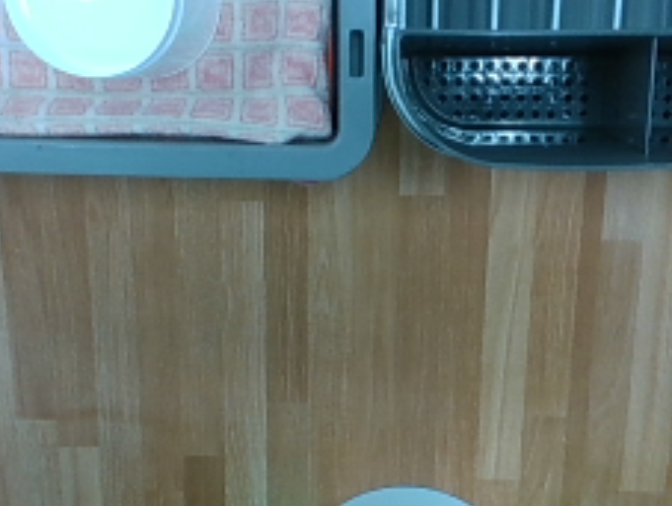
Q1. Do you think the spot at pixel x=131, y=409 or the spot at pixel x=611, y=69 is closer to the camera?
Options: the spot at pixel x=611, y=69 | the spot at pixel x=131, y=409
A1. the spot at pixel x=611, y=69

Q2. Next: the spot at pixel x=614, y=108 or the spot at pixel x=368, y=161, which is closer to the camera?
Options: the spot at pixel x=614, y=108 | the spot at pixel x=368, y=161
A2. the spot at pixel x=614, y=108

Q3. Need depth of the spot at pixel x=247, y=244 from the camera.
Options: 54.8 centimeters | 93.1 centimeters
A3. 54.8 centimeters

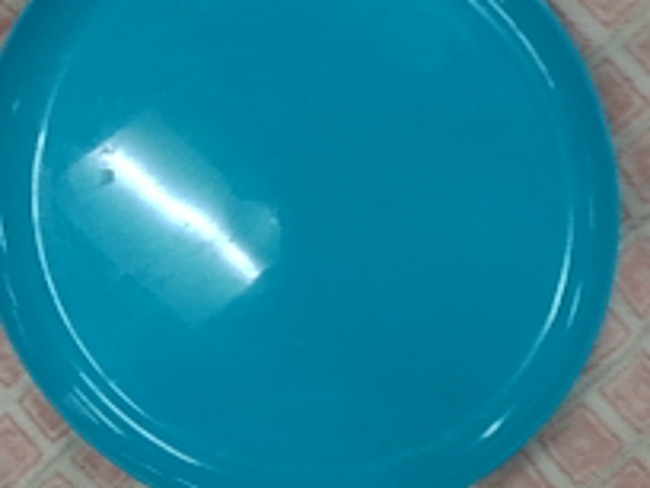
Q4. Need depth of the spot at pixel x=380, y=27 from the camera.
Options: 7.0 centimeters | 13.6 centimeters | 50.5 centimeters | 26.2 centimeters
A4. 26.2 centimeters

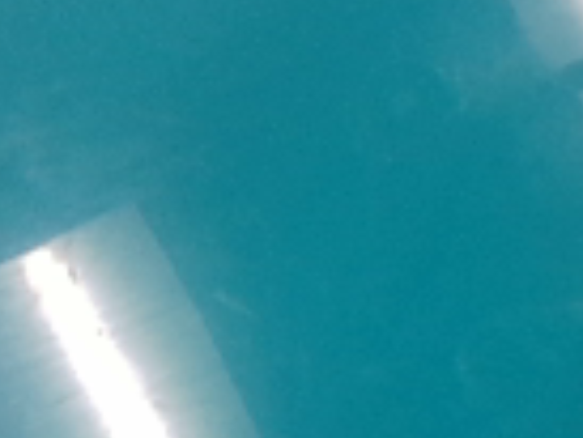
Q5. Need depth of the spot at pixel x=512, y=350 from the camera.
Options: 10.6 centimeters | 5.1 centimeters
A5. 10.6 centimeters

